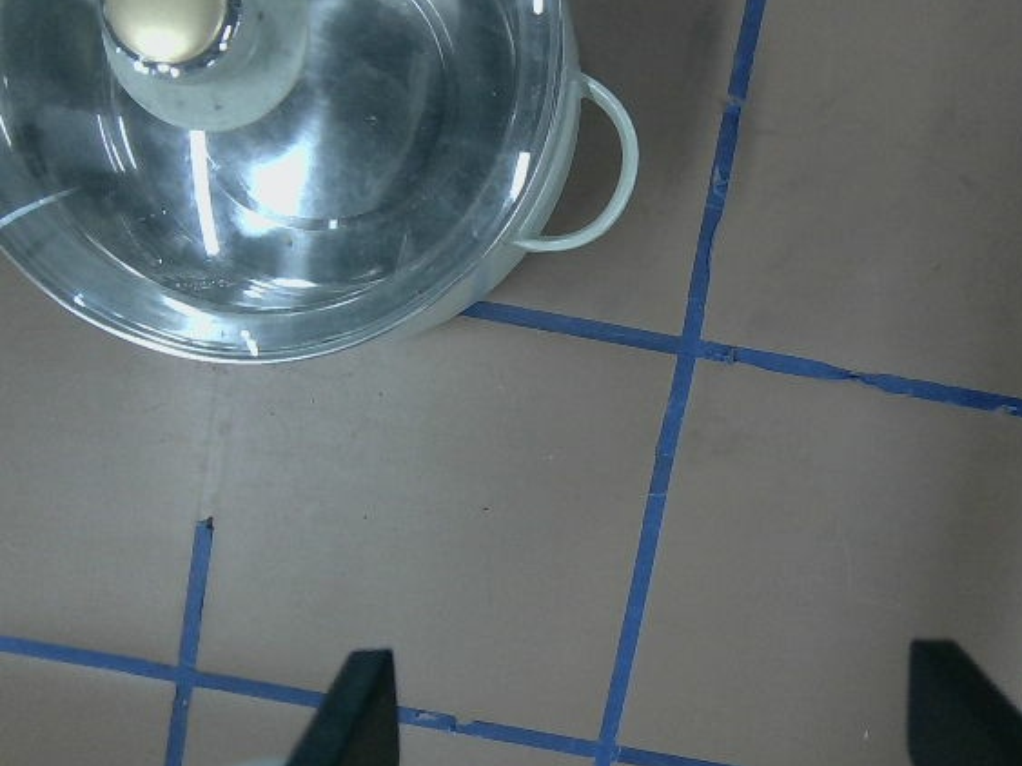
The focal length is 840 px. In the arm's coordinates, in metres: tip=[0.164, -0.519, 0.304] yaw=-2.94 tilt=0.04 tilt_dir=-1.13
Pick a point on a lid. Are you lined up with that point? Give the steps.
Lid: at (287, 233)
Going straight down, the gripper lands at: (614, 435)
Error right in the image ≈ -0.156 m
Error up in the image ≈ 0.109 m
Image right, in the arm's axes = (cos(yaw), sin(yaw)) = (cos(-2.94), sin(-2.94)) = (-0.980, -0.200)
Image up, in the arm's axes = (-sin(yaw), cos(yaw)) = (0.200, -0.980)
Move = error right · image right + error up · image up = -0.156 · (-0.980, -0.200) + 0.109 · (0.200, -0.980) = (0.175, -0.076) m
Target = tip + move = (0.164, -0.519) + (0.175, -0.076) = (0.339, -0.595) m
Length of the move = √(0.175² + (-0.076)²) = 0.191 m
Lined up (within 0.02 m)? 0.191 ≥ 0.02, so no
